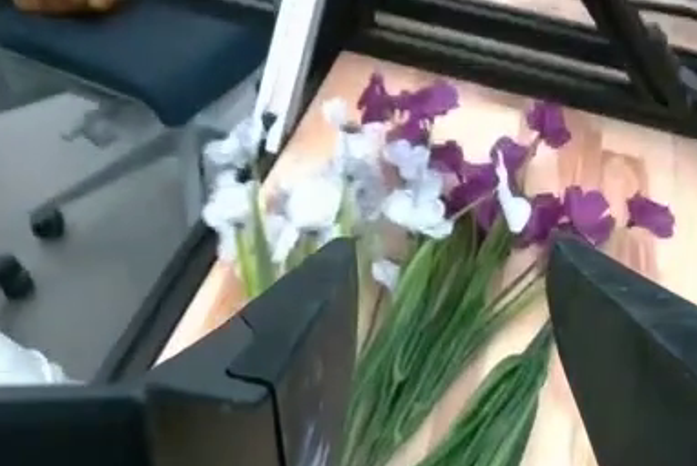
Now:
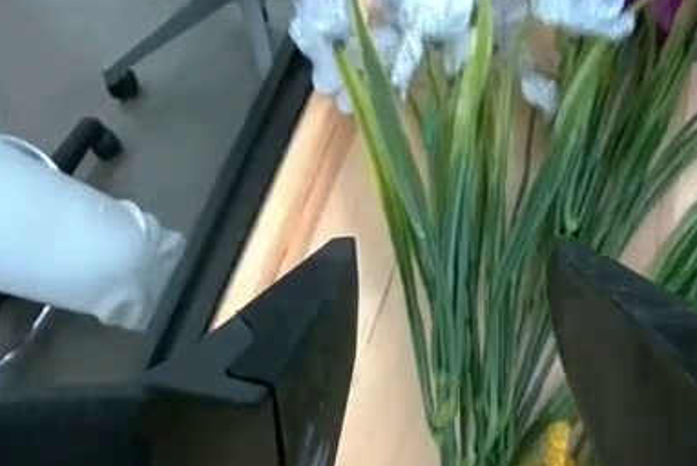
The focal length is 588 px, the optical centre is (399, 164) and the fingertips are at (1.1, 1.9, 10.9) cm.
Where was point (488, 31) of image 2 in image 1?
[348, 226]
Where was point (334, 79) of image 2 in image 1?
[233, 252]
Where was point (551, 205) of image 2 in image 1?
[384, 360]
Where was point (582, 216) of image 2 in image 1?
[409, 370]
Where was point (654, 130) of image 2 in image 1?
[470, 305]
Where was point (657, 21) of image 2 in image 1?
[479, 223]
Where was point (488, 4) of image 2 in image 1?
[351, 207]
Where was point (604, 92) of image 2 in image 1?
[437, 273]
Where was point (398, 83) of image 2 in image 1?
[279, 260]
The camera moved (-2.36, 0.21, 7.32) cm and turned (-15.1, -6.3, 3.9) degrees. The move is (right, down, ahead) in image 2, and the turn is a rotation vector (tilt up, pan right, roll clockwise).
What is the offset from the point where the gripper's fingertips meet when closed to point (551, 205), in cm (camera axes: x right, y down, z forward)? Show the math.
In image 1: (384, 360)
Lens distortion: small
With the camera's turn undone = (384, 360) rotated by (15.1, 6.3, -3.9) degrees = (456, 197)
Parallax in x = 456 - 551 = -95 px
Pixels from centre = 456 - 399 = 57 px
Depth = (focal length * move right - pixels from centre * move ahead) / parallax = (588 * (-2.36) - 57 * 7.32) / (-95) = (-1387.68 - 417.24) / (-95) = -1804.92 / (-95) = 19.0 cm
Right of the camera = (x - centre x) * depth / focal length = (551 - 399) * 19.0 / 588 = 4.9 cm
Down from the camera = (y - centre y) * depth / focal length = (205 - 164) * 19.0 / 588 = 1.3 cm
Offset = (right, down, depth) - fingertips = (4.9, 1.3, 19.0) - (1.1, 1.9, 10.9) = (3.8, -0.6, 8.1) cm
Would closing now pinch that exact spot? no
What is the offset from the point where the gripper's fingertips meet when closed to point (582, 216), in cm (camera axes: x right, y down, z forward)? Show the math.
In image 1: (409, 370)
Lens distortion: small
With the camera's turn undone = (409, 370) rotated by (15.1, 6.3, -3.9) degrees = (480, 205)
Parallax in x = 480 - 582 = -102 px
Pixels from centre = 480 - 399 = 81 px
Depth = (focal length * move right - pixels from centre * move ahead) / parallax = (588 * (-2.36) - 81 * 7.32) / (-102) = (-1387.68 - 592.92) / (-102) = -1980.6 / (-102) = 19.4 cm
Right of the camera = (x - centre x) * depth / focal length = (582 - 399) * 19.4 / 588 = 6.0 cm
Down from the camera = (y - centre y) * depth / focal length = (216 - 164) * 19.4 / 588 = 1.7 cm
Offset = (right, down, depth) - fingertips = (6.0, 1.7, 19.4) - (1.1, 1.9, 10.9) = (4.9, -0.2, 8.5) cm
Would closing now pinch that exact spot? no
